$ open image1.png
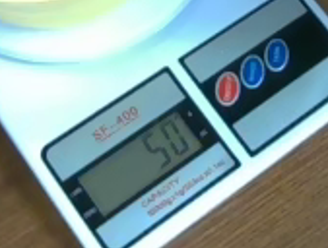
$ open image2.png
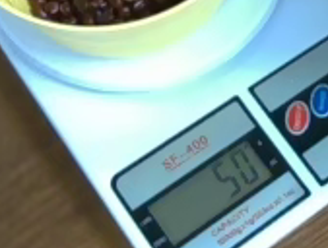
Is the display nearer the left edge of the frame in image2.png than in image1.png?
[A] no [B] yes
[A] no
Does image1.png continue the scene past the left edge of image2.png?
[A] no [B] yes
[A] no
